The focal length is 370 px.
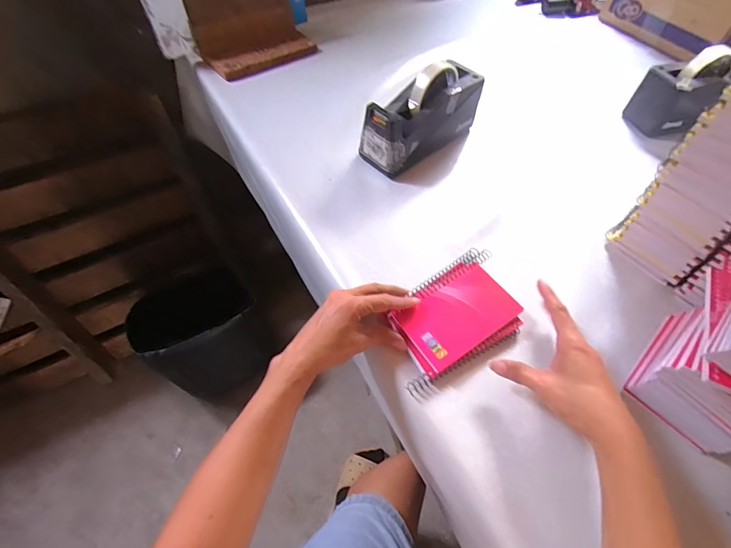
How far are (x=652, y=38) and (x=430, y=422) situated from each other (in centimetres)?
94.4

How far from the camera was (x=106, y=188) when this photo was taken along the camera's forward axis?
956 millimetres

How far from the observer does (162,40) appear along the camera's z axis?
0.667 metres

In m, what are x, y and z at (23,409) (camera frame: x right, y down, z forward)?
(-0.955, 0.379, 1.079)

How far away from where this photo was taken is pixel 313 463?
3.412 feet

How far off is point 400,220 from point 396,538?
422mm

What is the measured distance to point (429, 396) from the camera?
0.375 meters

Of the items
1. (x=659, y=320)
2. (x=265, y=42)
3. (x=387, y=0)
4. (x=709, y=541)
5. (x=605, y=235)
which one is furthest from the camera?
(x=387, y=0)

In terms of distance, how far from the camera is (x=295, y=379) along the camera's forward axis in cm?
34.8

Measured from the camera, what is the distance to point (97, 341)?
43.59 inches

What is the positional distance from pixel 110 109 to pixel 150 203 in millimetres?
250

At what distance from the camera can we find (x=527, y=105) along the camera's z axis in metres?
0.681

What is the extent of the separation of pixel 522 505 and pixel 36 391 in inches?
52.07

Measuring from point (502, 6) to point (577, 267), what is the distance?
767 millimetres

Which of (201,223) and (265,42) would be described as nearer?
(265,42)

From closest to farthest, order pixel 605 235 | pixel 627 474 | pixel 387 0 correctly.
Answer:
1. pixel 627 474
2. pixel 605 235
3. pixel 387 0

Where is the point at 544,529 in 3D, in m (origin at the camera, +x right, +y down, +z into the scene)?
(0.152, 0.216, 0.313)

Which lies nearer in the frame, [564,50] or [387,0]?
[564,50]

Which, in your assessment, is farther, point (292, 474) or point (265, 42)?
point (292, 474)

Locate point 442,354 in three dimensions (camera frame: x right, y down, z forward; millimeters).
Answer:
(81, 83, 382)

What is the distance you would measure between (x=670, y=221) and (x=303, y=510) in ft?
3.382

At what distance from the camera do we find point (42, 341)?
3.387 feet

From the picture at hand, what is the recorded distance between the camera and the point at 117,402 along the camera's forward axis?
1.131 metres
